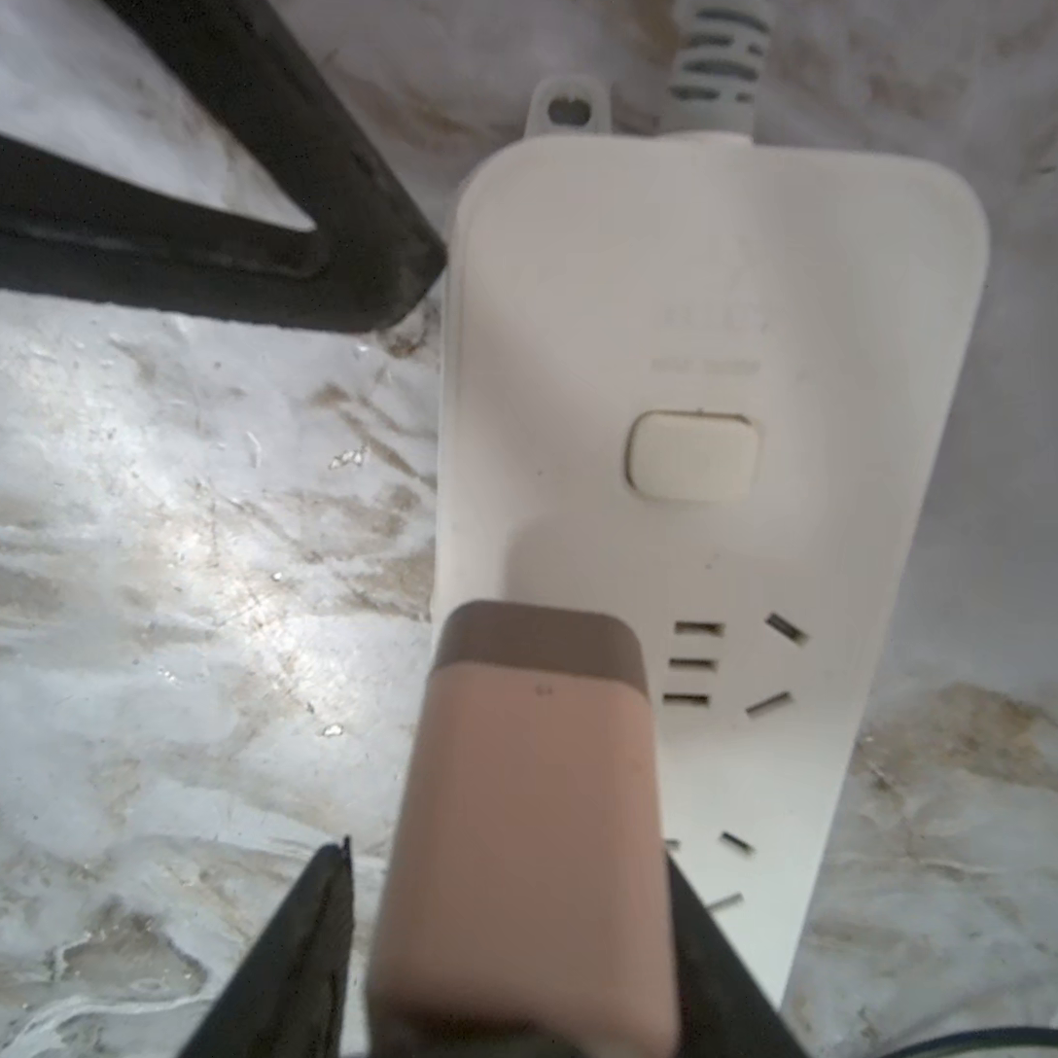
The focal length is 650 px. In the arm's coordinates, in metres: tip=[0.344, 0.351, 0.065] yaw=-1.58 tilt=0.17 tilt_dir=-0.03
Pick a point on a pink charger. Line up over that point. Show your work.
Pink charger: pixel (533, 812)
Spot straight below the gripper: (494, 684)
Gap right in the image: about 0.003 m
Gap up in the image: about 0.031 m, after correcting for the viewing angle (in raw pixels, the point is below the landing spot)
Image right, in the arm's axes = (cos(yaw), sin(yaw)) = (cos(-1.58), sin(-1.58)) = (-0.009, -1.000)
Image up, in the arm's axes = (-sin(yaw), cos(yaw)) = (1.000, -0.009)
Move = gap right * image right + gap up * image up = 0.003 * (-0.009, -1.000) + 0.031 * (1.000, -0.009) = (0.031, -0.003) m
New position = tip + move = (0.344, 0.351) + (0.031, -0.003) = (0.375, 0.348) m
Length of the move = sqrt(0.031^2 + (-0.003)^2) = 0.031 m
Lined up before the move (within 0.02 m)? 0.031 >= 0.02, so no
